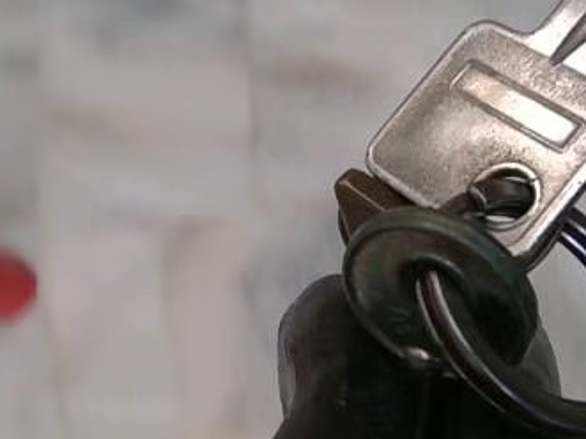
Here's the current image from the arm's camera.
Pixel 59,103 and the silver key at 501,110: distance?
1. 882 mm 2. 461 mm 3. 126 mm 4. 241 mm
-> 1
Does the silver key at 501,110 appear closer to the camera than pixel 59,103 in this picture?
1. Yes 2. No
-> 1
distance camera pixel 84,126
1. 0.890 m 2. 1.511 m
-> 1
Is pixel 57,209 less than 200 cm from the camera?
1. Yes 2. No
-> 1
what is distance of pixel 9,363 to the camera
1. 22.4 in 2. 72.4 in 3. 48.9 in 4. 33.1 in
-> 4
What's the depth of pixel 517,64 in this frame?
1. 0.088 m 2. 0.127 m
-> 1
